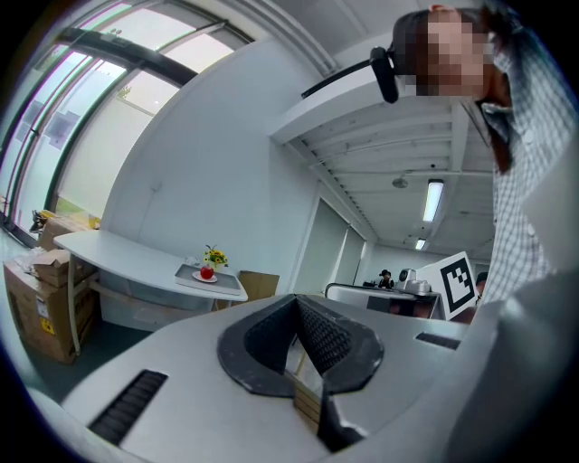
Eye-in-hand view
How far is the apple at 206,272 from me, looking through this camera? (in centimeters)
70.7 cm.

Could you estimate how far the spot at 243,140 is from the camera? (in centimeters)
131.8 cm.

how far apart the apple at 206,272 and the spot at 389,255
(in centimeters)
524.6 cm.

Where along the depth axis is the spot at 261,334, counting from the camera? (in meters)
0.070 m.

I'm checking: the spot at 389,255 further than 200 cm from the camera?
Yes.

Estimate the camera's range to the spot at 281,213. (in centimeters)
180.7 cm.

